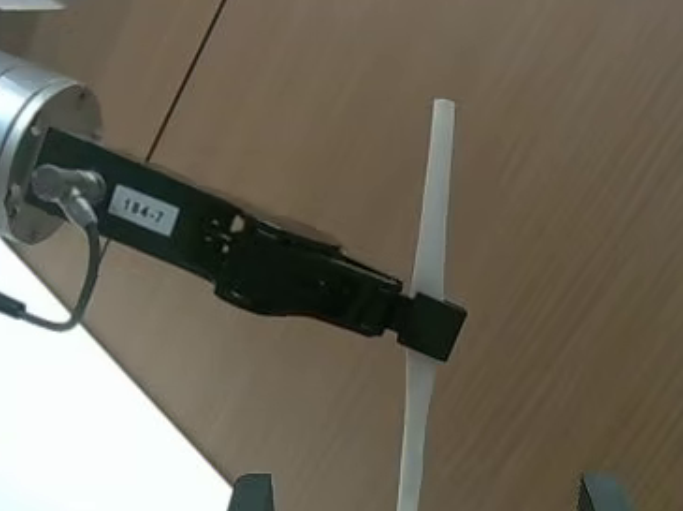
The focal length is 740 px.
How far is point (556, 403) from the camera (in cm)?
48.1
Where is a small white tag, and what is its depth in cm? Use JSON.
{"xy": [133, 204], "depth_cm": 22.5}
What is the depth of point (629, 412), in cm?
45.7
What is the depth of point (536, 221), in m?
0.49
